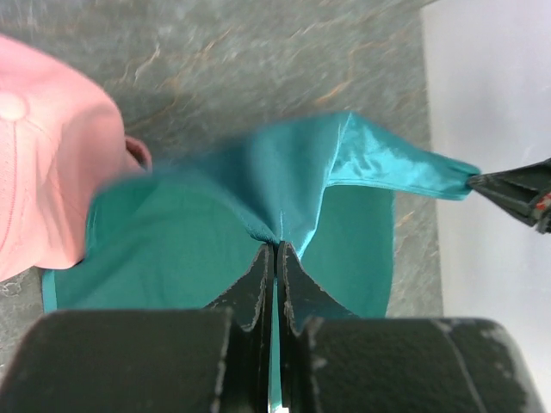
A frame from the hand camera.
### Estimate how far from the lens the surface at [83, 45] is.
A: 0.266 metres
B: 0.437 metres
A

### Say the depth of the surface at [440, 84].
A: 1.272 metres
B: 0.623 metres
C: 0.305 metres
B

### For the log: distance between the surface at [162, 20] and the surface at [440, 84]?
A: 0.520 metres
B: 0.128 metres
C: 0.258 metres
A

